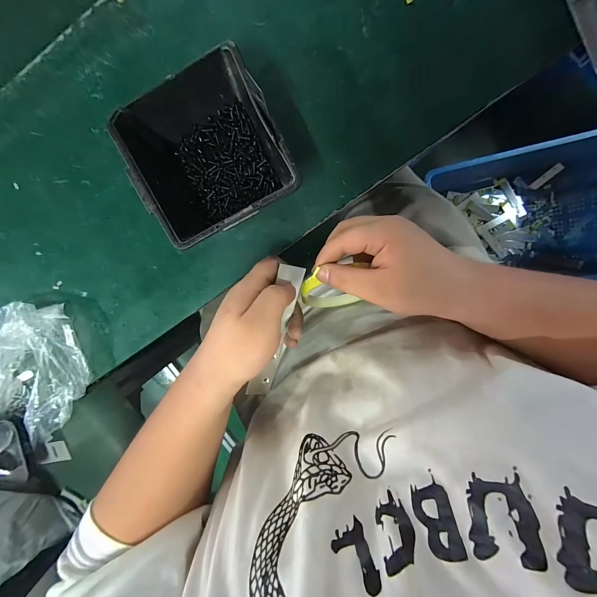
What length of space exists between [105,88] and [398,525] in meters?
0.432

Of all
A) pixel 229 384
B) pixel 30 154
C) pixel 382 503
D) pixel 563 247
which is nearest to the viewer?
pixel 382 503

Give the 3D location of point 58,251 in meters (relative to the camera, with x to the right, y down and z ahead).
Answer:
(-0.257, -0.050, 0.279)

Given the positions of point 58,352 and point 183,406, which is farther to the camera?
point 58,352

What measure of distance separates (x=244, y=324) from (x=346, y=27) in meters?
0.292

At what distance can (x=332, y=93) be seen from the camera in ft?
0.837

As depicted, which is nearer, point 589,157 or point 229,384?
point 229,384

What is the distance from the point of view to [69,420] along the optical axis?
29.2cm

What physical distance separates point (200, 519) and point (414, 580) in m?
0.194

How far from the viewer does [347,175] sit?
0.264 meters

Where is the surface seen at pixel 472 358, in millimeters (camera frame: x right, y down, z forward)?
(150, 51, 223)

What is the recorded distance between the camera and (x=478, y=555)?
12.5cm

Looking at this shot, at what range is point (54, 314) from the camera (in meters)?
0.280

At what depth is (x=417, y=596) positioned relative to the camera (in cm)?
12.0

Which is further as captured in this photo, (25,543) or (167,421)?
(25,543)

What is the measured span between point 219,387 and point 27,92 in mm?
341

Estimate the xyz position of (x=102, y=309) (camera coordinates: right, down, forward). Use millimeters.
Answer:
(-219, 12, 290)

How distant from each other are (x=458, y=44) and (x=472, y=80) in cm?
3.6

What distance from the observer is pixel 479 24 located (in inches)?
9.66

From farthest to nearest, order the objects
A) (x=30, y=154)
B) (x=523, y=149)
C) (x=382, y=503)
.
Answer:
(x=523, y=149)
(x=30, y=154)
(x=382, y=503)

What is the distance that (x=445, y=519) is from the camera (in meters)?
0.140

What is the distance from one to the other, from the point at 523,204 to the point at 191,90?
1.136 m

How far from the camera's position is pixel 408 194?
1.411 feet
